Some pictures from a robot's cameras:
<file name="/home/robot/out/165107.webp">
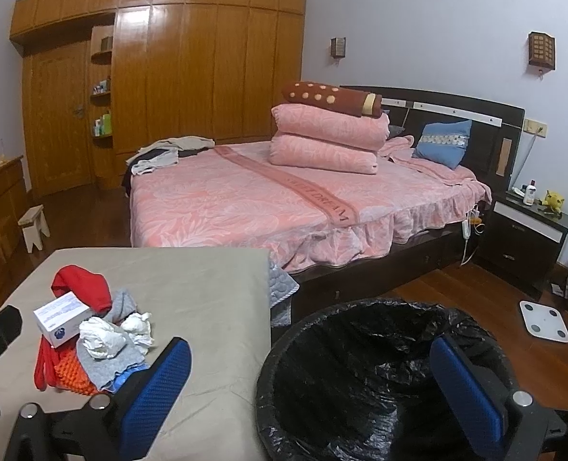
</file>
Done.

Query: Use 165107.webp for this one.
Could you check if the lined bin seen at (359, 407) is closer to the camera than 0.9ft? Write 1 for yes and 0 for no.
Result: 0
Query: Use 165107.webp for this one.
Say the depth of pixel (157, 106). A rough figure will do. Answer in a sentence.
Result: Relative to the camera, pixel (157, 106) sits at a depth of 9ft.
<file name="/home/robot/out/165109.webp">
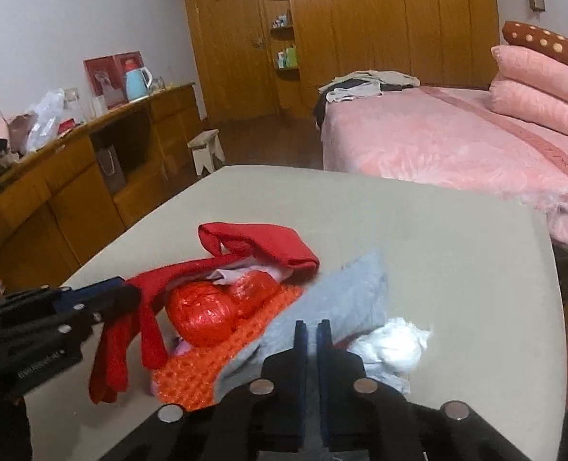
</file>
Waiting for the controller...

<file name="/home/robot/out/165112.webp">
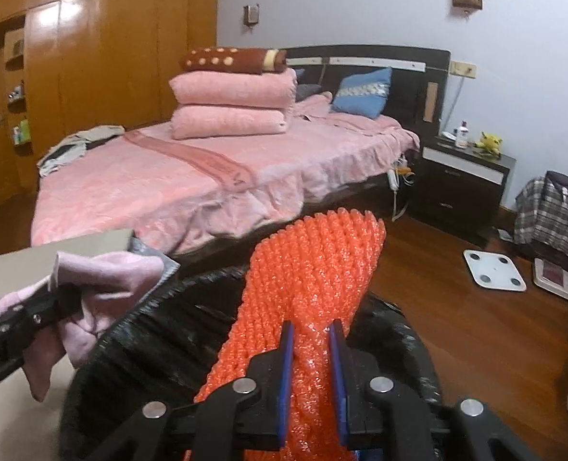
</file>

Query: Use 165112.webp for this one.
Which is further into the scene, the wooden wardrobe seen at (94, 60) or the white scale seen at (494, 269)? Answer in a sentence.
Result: From the camera's viewpoint, the farther of the wooden wardrobe seen at (94, 60) and the white scale seen at (494, 269) is the wooden wardrobe.
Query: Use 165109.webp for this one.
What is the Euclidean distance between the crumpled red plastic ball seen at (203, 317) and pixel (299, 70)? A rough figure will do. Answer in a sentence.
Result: The crumpled red plastic ball seen at (203, 317) and pixel (299, 70) sit about 10ft from each other.
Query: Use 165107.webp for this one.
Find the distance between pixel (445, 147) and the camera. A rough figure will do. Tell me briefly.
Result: Looking through the camera, pixel (445, 147) is about 5ft away.
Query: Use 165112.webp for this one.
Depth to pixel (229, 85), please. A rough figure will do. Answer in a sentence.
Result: Seen from the camera, pixel (229, 85) lies at a depth of 4ft.
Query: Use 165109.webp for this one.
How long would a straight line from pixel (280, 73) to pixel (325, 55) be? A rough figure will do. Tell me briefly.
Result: distance from pixel (280, 73) to pixel (325, 55) is roughly 2ft
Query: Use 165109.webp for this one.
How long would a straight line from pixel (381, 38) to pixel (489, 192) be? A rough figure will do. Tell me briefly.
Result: From pixel (381, 38) to pixel (489, 192) it is 9ft.
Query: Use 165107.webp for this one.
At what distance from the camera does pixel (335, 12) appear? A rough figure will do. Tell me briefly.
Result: The estimated depth of pixel (335, 12) from the camera is 9ft.
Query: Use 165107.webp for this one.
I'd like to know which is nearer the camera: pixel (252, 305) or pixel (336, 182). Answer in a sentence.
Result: Of pixel (252, 305) and pixel (336, 182), nearest the camera position is pixel (252, 305).
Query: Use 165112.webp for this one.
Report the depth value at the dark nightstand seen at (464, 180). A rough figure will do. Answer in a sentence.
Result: Relative to the camera, the dark nightstand seen at (464, 180) sits at a depth of 4ft.
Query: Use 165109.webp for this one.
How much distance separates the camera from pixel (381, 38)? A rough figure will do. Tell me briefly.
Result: The picture puts pixel (381, 38) at a depth of 8ft.
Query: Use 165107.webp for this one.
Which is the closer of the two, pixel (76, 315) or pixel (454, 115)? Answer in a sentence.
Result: Looking at pixel (76, 315) and pixel (454, 115), the camera sits closer to pixel (76, 315).
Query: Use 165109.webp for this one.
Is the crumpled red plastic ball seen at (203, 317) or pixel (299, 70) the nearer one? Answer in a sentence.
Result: Comparing how far the crumpled red plastic ball seen at (203, 317) and pixel (299, 70) are from the camera, the nearer is the crumpled red plastic ball seen at (203, 317).
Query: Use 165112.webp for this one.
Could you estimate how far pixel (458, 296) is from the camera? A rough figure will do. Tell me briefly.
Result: The z-distance from the camera to pixel (458, 296) is 3ft.
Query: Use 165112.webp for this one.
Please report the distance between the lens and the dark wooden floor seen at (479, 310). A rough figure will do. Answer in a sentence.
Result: The dark wooden floor seen at (479, 310) has a depth from the camera of 3ft.
